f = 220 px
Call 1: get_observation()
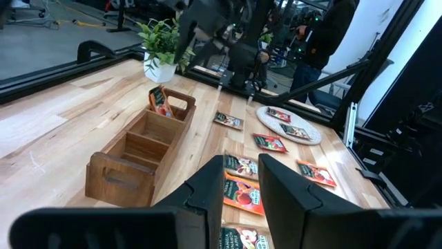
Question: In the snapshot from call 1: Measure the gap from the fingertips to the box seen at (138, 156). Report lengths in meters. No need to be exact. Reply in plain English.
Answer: The gap is 0.26 m.

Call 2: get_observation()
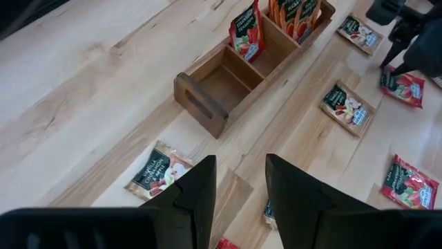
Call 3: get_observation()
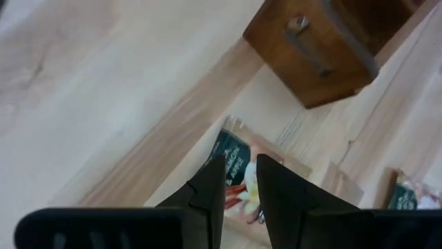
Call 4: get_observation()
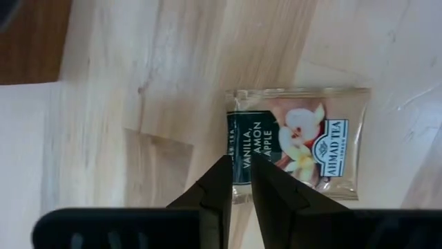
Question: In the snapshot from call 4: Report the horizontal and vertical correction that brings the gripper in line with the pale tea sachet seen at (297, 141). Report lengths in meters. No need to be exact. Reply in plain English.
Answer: 0.03 m to the right and 0.01 m up in the gripper frame.

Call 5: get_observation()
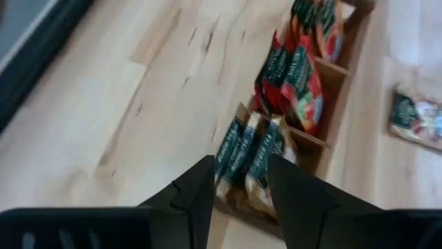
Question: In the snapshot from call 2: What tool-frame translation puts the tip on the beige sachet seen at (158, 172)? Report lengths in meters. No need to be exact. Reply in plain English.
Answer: Should be 0.08 m to the left, 0.08 m down and 0.12 m forward.

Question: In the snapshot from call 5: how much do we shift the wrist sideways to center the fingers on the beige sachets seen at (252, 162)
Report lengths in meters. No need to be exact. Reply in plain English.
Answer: It's 0.01 m to the right.

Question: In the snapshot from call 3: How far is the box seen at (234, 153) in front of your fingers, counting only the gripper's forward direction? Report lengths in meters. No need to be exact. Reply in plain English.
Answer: 0.04 m forward.

